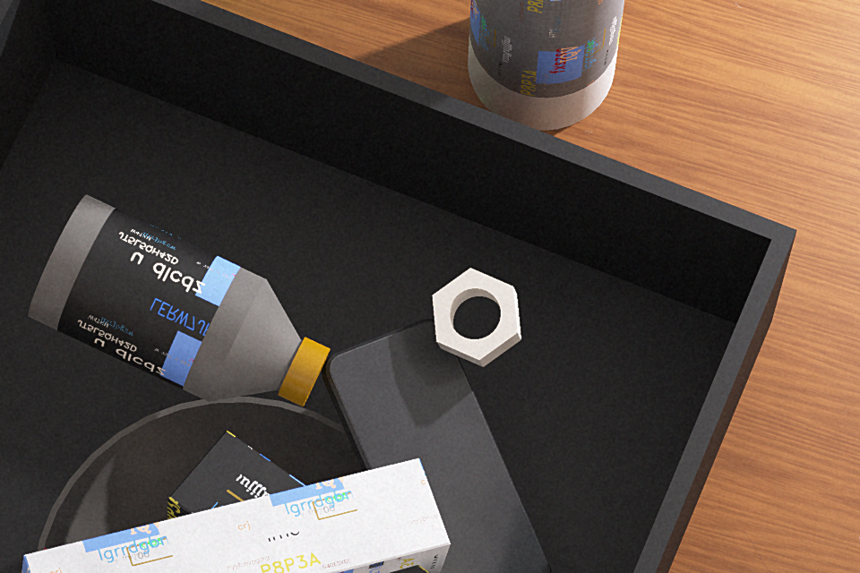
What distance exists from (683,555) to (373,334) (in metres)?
0.19

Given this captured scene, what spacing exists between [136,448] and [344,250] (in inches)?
6.40

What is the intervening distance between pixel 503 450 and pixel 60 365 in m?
0.23

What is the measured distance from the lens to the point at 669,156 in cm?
183.3

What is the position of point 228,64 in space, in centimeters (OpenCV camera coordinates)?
(-9.9, -10.9, 176.2)

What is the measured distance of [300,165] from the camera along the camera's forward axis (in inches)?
71.87

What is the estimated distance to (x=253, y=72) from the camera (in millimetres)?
1758

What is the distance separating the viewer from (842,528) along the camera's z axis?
176.0 cm

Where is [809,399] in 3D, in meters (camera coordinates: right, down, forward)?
(0.189, 0.056, 1.784)

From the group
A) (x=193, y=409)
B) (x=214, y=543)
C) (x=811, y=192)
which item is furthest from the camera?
(x=811, y=192)

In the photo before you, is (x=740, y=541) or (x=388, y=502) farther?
(x=740, y=541)

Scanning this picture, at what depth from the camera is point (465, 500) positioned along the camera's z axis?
66.56 inches

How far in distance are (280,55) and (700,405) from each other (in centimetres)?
27.2

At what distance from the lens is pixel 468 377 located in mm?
1784

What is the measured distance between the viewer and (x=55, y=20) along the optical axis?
1800mm

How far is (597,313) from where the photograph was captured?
5.896ft

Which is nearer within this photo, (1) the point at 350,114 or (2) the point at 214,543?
(2) the point at 214,543
